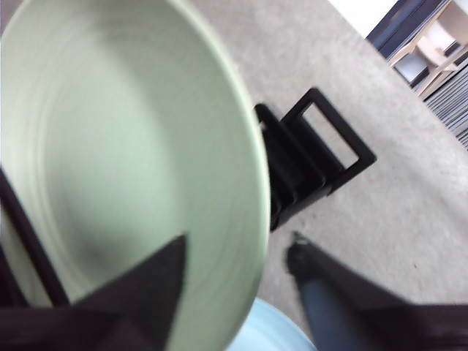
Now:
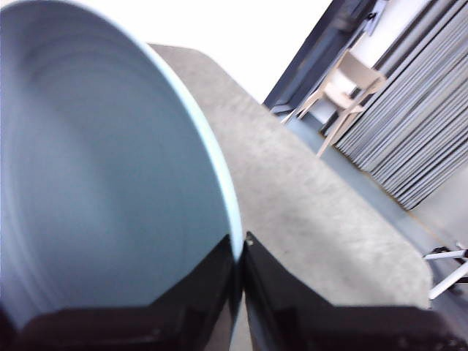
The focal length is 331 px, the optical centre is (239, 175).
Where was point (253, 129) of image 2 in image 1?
[362, 63]
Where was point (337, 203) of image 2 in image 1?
[437, 140]
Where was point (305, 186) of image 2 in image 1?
[408, 120]
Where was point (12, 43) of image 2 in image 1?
out of view
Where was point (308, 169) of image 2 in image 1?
[412, 106]
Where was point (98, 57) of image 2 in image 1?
out of view
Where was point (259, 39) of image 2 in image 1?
out of view
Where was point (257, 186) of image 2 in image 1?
[367, 111]
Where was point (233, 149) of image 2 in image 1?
[347, 77]
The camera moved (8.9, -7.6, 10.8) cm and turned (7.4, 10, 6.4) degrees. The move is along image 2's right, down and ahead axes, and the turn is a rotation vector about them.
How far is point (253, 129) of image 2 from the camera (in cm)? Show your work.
Match in image 1: (362, 63)
Lens distortion: small
Without the rotation = (362, 63) rotated by (-7.4, -10, -6.4) degrees = (287, 104)
Disparity in x = 287 - 253 = 34 px
Pixels from centre = 287 - 239 = 48 px
Depth = (focal length · move right - pixels from centre · move ahead) / disparity = (331 · 8.9 - 48 · 10.8) / 34 = (2945.9 - 518.4) / 34 = 2427.5 / 34 = 71.4 cm
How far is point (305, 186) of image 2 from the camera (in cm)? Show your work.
Match in image 1: (408, 120)
Lens distortion: small
Without the rotation = (408, 120) rotated by (-7.4, -10, -6.4) degrees = (334, 152)
Disparity in y = 152 - 186 = -34 px
Pixels from centre = 152 - 175 = -23 px
Depth = (focal length · move down - pixels from centre · move ahead) / disparity = (331 · (-7.6) - (-23) · 10.8) / (-34) = (-2515.6 - (-248.4)) / (-34) = -2267.2 / (-34) = 66.7 cm
